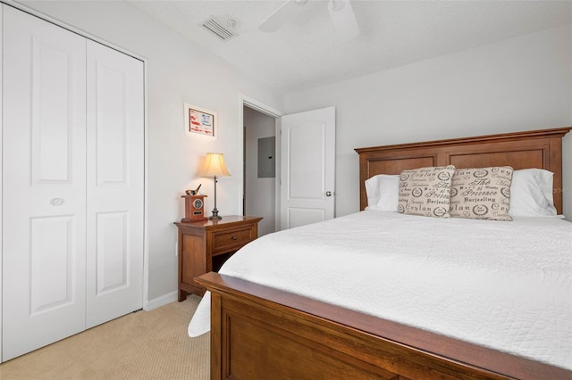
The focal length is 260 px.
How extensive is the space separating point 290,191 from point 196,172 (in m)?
1.51

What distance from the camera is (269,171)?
420cm

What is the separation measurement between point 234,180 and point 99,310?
1.70 m

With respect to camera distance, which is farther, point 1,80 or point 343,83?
point 343,83

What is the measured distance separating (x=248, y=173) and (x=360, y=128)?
208 centimetres

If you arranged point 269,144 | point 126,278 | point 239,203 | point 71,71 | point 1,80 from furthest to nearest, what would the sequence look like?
1. point 269,144
2. point 239,203
3. point 126,278
4. point 71,71
5. point 1,80

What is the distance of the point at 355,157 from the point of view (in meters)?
3.34

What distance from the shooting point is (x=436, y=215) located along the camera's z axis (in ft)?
6.35

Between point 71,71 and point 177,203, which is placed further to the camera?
point 177,203

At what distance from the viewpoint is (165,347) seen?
5.28 ft

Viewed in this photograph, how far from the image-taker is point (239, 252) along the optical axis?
1231mm

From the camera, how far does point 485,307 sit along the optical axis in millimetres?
705

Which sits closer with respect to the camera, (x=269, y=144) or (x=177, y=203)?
(x=177, y=203)

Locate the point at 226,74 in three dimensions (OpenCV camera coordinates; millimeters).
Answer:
(-675, -1315, 2912)

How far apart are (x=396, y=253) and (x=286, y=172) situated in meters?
2.88

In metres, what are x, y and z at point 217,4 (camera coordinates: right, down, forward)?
(-0.54, -1.47, 2.02)

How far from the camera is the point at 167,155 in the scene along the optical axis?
2.30 meters

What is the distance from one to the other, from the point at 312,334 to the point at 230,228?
158 cm

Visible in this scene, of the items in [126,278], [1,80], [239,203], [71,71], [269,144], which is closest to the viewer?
[1,80]

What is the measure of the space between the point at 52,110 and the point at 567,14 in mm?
4019

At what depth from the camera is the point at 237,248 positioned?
2418 millimetres

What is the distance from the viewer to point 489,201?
1.87 meters

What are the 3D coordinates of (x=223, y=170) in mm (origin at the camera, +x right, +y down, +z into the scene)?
(-612, -189, 2525)
